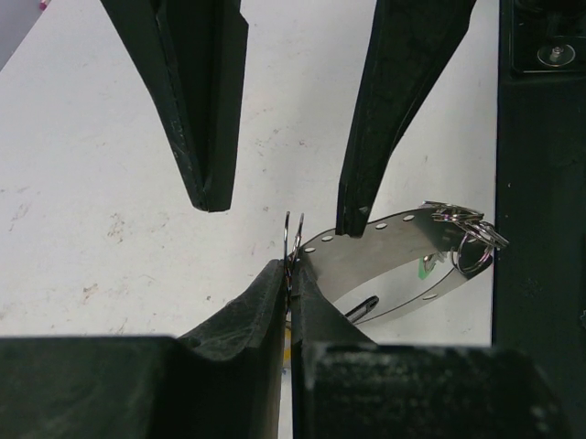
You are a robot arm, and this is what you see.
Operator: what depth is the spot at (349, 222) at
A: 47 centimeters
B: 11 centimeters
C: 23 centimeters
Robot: B
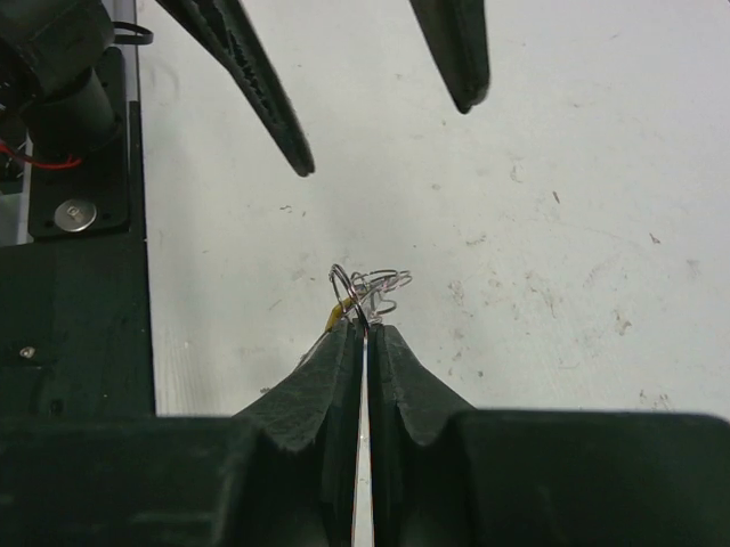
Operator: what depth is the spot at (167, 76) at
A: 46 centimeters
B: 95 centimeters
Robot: A
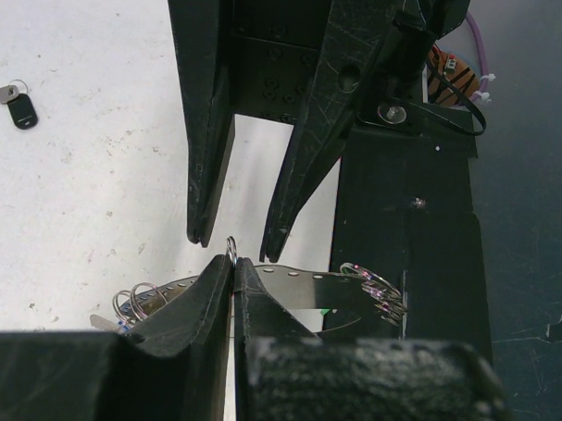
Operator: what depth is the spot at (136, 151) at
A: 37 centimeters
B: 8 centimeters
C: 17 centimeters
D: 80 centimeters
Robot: A
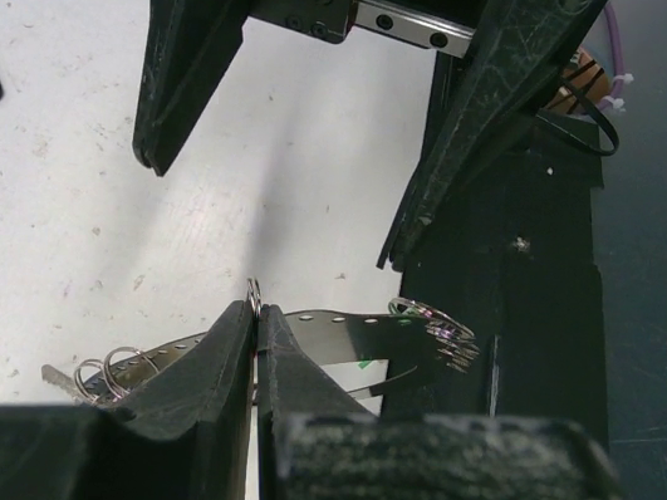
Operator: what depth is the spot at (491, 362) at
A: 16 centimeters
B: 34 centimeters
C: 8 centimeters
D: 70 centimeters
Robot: B
